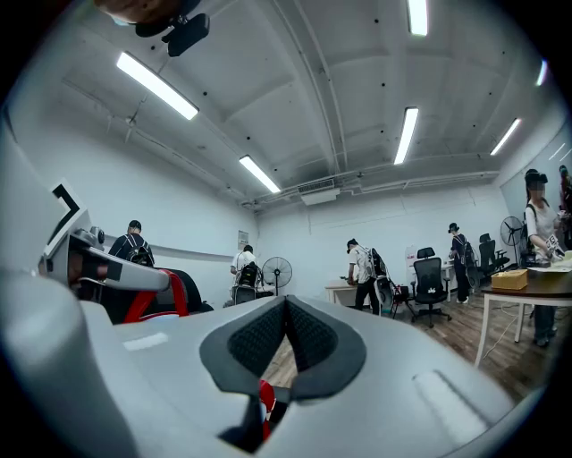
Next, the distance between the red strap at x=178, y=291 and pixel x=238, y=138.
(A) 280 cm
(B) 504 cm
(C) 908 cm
A
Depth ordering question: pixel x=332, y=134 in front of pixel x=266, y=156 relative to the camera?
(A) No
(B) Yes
B
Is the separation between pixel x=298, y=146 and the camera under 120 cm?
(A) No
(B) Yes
A
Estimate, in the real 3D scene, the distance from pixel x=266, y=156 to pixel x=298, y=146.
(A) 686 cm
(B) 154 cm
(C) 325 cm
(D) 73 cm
D
